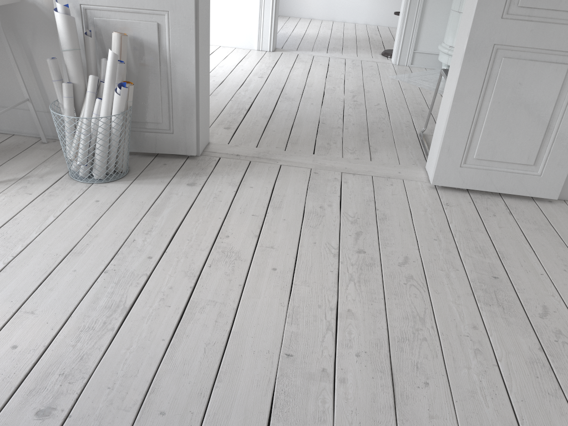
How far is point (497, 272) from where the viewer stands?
79.6 inches

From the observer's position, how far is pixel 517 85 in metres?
2.36

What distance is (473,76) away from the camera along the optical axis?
237 cm

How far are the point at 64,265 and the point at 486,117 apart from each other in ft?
6.71

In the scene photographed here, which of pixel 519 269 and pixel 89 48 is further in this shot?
pixel 89 48

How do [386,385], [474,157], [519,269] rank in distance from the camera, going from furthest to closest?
[474,157] → [519,269] → [386,385]

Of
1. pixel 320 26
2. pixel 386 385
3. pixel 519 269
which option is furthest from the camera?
pixel 320 26

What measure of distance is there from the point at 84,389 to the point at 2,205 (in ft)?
3.87

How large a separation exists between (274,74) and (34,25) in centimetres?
236

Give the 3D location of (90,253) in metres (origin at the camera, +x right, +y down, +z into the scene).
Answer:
(-0.76, 0.16, 1.92)

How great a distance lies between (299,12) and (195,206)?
21.0 feet

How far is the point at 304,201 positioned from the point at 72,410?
1434 millimetres

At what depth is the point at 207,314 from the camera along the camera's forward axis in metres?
1.67

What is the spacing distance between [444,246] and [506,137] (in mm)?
744

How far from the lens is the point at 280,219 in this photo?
2.26m

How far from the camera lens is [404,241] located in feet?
7.14

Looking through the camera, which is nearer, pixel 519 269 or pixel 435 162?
pixel 519 269

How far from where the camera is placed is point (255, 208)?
2334 mm

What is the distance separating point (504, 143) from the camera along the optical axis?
98.7 inches

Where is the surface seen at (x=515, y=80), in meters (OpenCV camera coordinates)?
(1.11, -0.63, 2.35)

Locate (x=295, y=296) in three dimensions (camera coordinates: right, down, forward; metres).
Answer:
(0.04, 0.31, 1.78)

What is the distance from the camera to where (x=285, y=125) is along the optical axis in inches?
133

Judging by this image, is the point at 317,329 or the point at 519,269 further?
the point at 519,269
